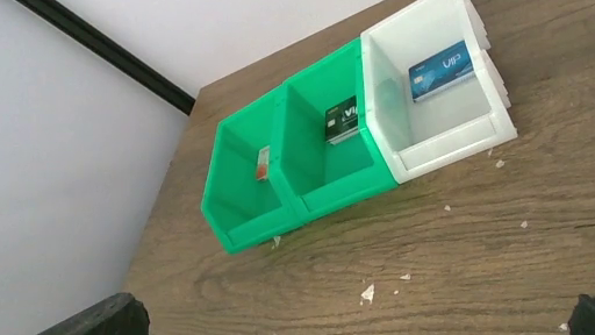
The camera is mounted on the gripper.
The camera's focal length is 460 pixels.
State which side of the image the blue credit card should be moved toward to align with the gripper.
left
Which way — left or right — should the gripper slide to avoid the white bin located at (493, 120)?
left
